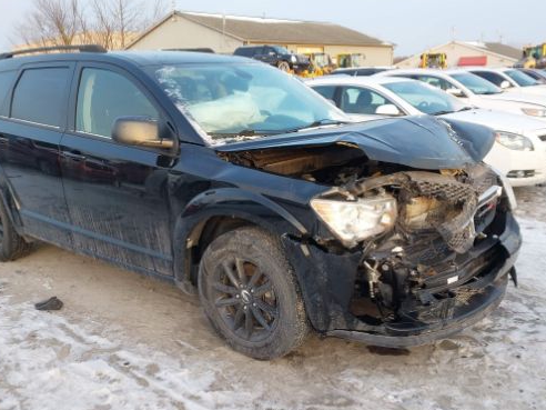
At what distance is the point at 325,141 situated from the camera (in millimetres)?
2971

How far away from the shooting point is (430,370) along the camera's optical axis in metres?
3.21

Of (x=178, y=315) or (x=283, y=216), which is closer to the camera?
(x=283, y=216)

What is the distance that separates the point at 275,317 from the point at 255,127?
136 cm

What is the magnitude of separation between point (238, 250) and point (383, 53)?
5971 cm

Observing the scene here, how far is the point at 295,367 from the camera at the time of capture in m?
3.28

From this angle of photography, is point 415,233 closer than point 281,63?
Yes

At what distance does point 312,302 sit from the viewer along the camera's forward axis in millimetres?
2935

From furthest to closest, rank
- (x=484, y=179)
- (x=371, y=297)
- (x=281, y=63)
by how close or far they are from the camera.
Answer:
(x=281, y=63) > (x=484, y=179) > (x=371, y=297)

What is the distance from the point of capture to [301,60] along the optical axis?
1082 inches

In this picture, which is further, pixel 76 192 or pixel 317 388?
pixel 76 192

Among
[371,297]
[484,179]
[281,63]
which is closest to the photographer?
[371,297]

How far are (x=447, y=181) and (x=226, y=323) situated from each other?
1.60m

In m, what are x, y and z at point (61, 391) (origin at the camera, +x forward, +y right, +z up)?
(3.05, -1.20, -1.06)

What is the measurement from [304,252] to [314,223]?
0.17 metres

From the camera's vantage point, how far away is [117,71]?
3.95 metres

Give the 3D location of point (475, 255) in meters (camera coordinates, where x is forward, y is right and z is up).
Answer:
(3.28, 1.22, -0.30)

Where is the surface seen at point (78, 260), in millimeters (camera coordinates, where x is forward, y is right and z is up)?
(5345, -1919, -547)

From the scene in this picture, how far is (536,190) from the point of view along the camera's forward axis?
794 cm

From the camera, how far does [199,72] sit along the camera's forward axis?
4049 millimetres

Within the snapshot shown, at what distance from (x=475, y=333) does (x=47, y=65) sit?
3942 millimetres

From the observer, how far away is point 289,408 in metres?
2.88

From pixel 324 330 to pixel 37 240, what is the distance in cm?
324
